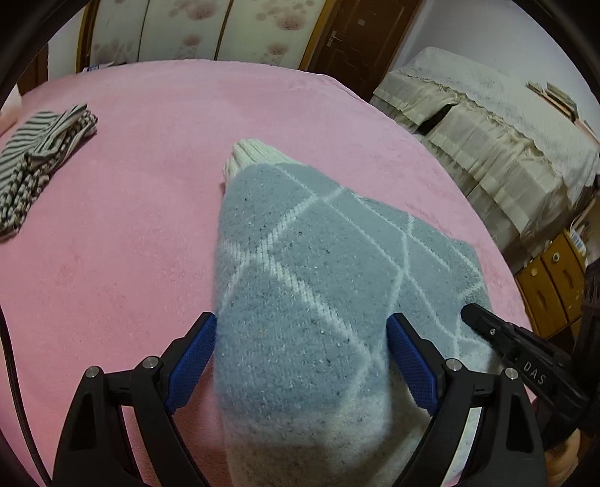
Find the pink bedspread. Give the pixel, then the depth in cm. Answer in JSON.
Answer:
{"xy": [113, 244], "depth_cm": 13.4}

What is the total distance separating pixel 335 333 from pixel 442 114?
1388 mm

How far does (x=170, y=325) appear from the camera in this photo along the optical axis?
11.9 cm

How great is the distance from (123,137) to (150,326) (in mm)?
303

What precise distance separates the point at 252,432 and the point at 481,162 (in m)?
1.16

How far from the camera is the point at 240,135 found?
0.29 meters

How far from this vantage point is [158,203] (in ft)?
0.57

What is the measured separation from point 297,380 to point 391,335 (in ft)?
0.16

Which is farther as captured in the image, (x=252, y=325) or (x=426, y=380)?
(x=252, y=325)

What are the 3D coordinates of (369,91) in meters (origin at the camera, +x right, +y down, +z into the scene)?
(0.859, -1.978, 2.208)

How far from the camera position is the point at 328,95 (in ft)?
2.09

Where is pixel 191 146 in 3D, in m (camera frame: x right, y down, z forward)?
(-0.137, -0.138, 0.251)

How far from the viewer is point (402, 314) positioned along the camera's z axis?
10.6 cm

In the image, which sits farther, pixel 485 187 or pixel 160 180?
pixel 485 187

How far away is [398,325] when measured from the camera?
9.8 cm

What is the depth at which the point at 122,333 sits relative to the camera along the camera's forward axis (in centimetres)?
10.3

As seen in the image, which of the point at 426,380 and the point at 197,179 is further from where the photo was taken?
the point at 197,179

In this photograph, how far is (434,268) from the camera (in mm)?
157
